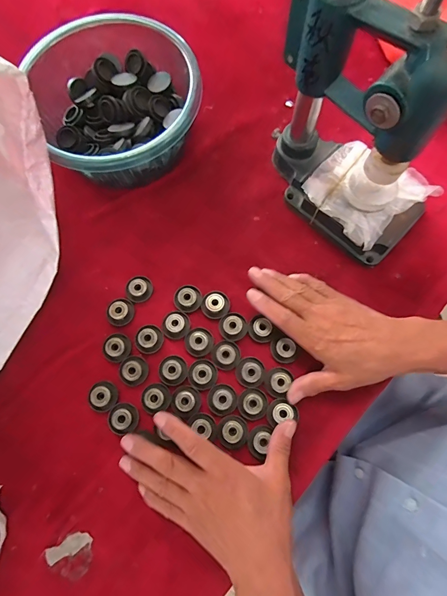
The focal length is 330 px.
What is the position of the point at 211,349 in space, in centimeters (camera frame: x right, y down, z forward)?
(-1.4, 5.9, 37.8)

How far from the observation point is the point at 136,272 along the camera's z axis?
0.405 metres

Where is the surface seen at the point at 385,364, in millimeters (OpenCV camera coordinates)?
(160, 65, 324)

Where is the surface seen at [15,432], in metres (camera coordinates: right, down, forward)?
(-0.223, 0.144, 0.353)

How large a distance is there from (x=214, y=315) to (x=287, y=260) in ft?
0.374

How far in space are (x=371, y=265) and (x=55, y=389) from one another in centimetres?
39.7

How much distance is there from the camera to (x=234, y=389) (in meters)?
0.367

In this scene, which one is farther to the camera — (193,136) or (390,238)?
(193,136)

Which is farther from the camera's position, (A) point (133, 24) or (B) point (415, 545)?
(A) point (133, 24)

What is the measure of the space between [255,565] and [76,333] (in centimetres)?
29.4

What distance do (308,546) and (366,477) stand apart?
0.468 ft

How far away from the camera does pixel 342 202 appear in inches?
15.32

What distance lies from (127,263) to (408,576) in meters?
0.405

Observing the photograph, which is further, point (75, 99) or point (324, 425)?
point (75, 99)

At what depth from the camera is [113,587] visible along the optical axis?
0.323 m

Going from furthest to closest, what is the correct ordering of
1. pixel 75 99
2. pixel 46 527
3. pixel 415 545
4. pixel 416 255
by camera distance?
pixel 75 99
pixel 416 255
pixel 46 527
pixel 415 545

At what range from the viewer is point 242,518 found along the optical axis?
29.3 cm

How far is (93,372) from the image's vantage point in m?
0.381

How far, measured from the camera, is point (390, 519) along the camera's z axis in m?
0.322

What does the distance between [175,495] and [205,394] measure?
10.1cm

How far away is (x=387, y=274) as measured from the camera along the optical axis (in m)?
0.401

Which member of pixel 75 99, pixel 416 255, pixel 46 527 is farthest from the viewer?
pixel 75 99

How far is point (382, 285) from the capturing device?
40.0cm
